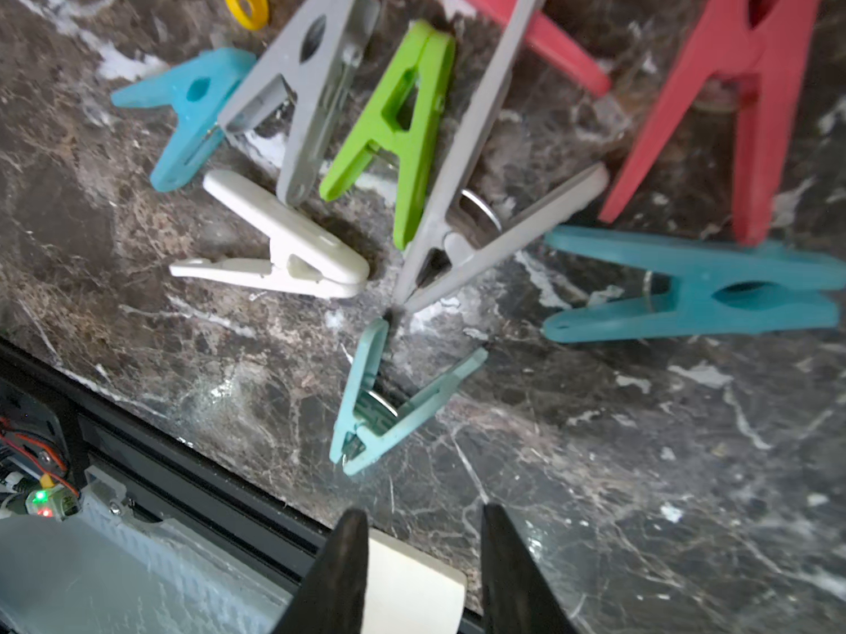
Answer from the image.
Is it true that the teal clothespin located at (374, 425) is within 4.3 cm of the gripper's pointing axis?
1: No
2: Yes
2
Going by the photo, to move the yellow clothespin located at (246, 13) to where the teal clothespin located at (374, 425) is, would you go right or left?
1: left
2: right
2
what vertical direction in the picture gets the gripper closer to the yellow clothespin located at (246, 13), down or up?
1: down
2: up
2
